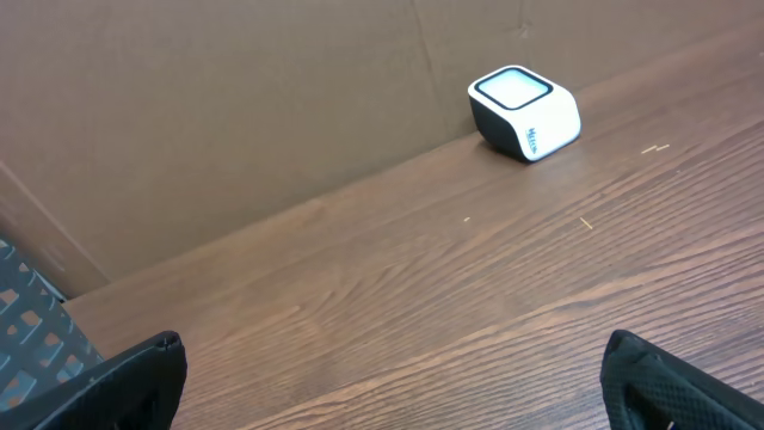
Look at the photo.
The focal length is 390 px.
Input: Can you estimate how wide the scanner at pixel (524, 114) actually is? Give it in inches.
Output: Around 4.6 in across.
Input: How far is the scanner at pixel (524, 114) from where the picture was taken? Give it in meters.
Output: Estimated at 0.462 m.
